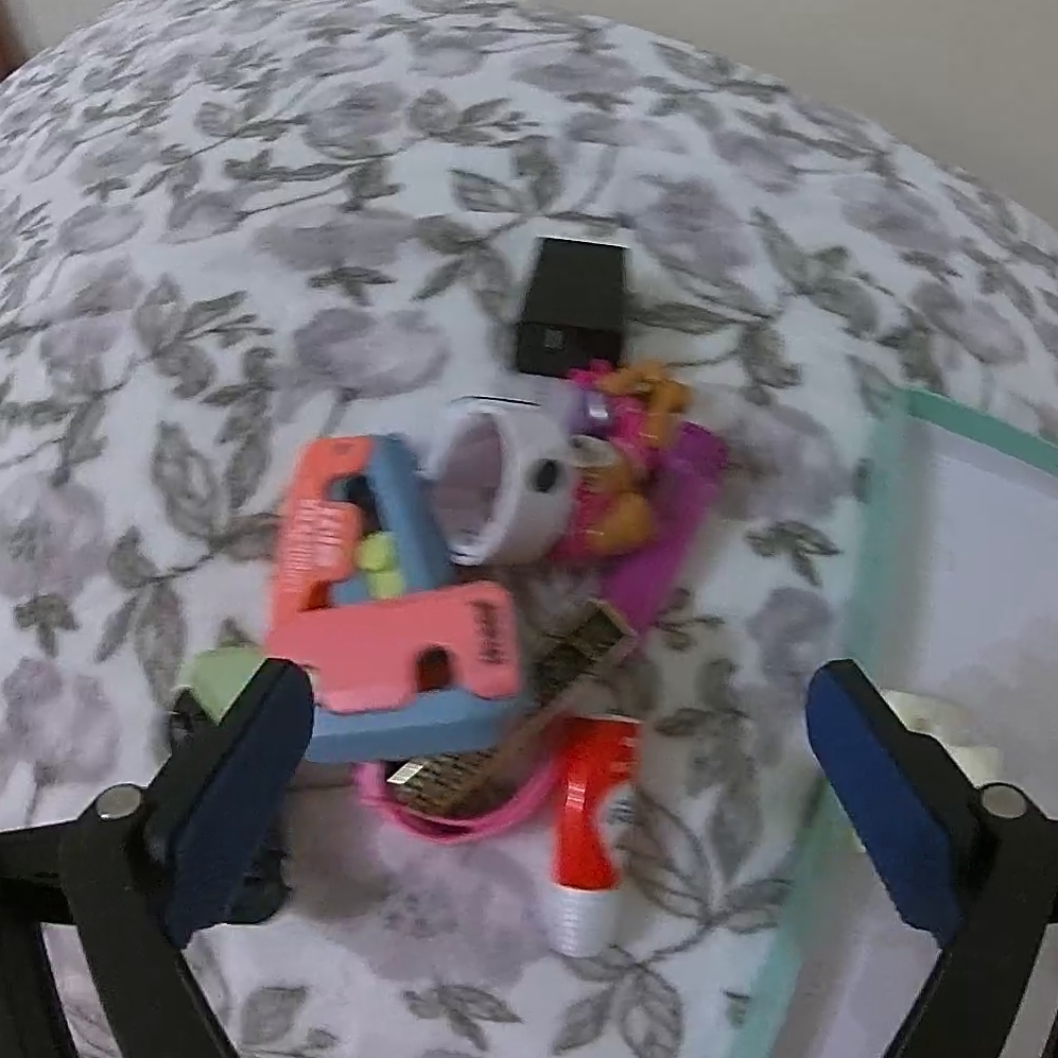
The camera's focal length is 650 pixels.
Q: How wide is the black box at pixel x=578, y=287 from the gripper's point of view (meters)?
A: 0.037
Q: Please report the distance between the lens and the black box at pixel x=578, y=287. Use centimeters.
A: 23.8
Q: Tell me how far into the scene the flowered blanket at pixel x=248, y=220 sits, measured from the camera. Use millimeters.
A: 286
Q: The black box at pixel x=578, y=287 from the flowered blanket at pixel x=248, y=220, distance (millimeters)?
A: 182
